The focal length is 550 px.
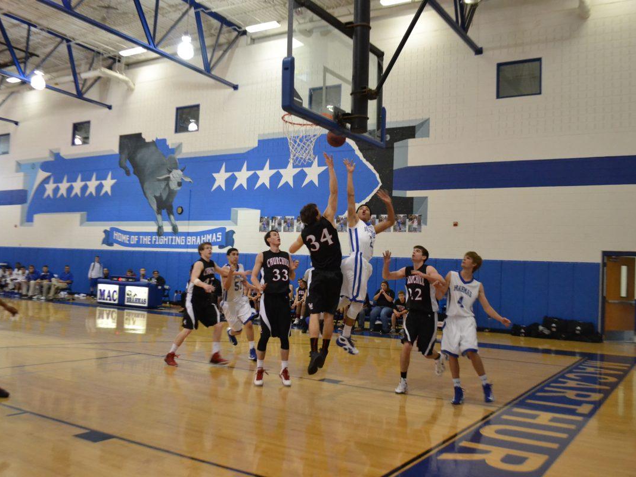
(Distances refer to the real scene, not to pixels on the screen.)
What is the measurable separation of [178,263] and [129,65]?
305 inches

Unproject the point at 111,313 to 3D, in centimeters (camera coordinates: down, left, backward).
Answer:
(203, 556, -1487)

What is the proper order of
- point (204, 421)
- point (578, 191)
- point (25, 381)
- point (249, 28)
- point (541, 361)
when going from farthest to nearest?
point (249, 28)
point (578, 191)
point (541, 361)
point (25, 381)
point (204, 421)

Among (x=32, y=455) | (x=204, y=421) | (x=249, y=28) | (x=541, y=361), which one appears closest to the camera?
(x=32, y=455)

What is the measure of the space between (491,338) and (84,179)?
1573cm

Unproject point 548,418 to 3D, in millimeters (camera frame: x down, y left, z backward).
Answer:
(1656, -2113, -5087)

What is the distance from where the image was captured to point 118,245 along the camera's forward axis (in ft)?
63.9

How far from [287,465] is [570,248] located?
11.0 meters

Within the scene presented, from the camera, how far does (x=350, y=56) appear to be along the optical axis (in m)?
6.49

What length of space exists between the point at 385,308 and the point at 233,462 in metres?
9.77

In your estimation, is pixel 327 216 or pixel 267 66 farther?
pixel 267 66

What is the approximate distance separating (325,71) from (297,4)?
83 cm

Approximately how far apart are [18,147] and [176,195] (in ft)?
30.4

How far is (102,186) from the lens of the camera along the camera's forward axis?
66.1ft

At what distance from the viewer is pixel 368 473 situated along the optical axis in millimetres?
3487

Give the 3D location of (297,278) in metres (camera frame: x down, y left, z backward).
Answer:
(1.15, 0.60, -15.87)

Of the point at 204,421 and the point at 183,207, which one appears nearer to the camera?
the point at 204,421

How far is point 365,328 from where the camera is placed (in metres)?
13.7

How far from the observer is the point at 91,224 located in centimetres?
2029

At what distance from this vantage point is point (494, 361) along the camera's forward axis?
8861 millimetres

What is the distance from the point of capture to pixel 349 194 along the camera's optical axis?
615 cm

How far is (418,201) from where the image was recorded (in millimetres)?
14314
